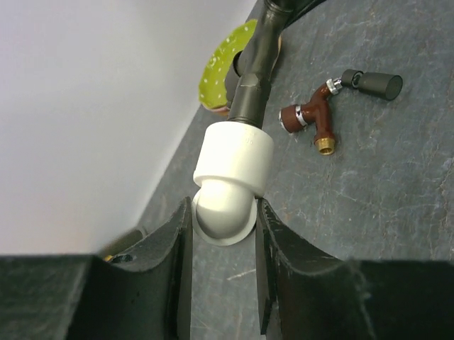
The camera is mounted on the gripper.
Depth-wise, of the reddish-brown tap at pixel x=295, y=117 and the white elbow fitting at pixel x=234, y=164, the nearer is the white elbow fitting.
